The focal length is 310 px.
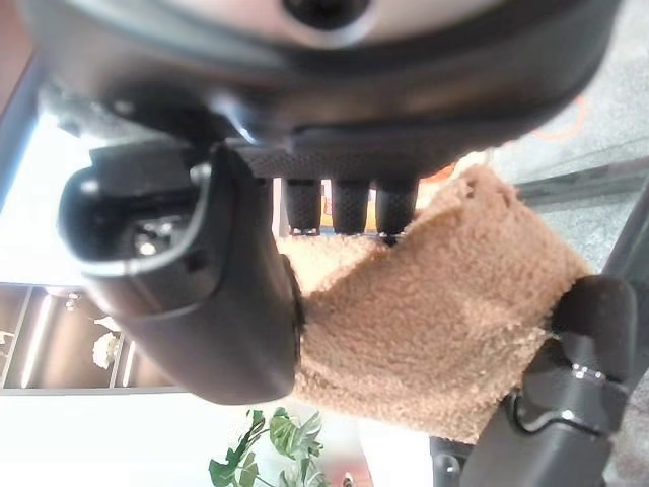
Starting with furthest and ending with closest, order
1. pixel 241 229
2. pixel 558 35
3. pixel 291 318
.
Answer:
1. pixel 291 318
2. pixel 241 229
3. pixel 558 35

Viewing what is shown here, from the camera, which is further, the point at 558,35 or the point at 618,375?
the point at 618,375

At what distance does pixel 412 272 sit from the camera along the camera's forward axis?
0.110 metres

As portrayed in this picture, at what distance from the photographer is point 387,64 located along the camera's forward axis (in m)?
0.049

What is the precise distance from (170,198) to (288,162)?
28 mm

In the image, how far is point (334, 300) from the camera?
109mm

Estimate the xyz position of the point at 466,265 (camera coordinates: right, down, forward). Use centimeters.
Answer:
(5.2, 0.4, 11.1)

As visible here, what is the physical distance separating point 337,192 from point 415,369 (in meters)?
0.074

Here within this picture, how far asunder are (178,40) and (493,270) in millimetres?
115

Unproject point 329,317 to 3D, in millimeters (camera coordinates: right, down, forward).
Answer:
(2, 23, 110)

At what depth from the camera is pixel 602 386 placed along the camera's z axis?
9.2 centimetres

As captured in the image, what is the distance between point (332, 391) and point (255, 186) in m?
0.084

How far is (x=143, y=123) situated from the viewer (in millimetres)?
57

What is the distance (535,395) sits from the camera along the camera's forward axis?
10.3 centimetres

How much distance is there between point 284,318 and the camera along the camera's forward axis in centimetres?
9.2

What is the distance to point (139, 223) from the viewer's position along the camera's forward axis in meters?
0.061

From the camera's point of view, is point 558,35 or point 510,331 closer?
point 558,35
